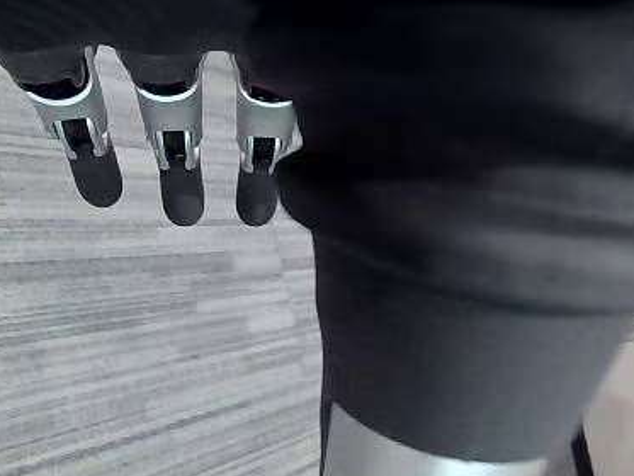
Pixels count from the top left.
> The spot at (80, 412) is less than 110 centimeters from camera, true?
yes
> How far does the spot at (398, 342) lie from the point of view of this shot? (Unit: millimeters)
The depth is 68 millimeters.
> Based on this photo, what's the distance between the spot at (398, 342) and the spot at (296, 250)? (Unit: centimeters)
83.1 centimeters
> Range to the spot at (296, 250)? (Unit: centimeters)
The camera is 89.8 centimeters from the spot at (296, 250).
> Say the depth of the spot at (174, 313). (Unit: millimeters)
Its depth is about 689 millimeters.
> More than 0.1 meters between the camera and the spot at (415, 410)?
no
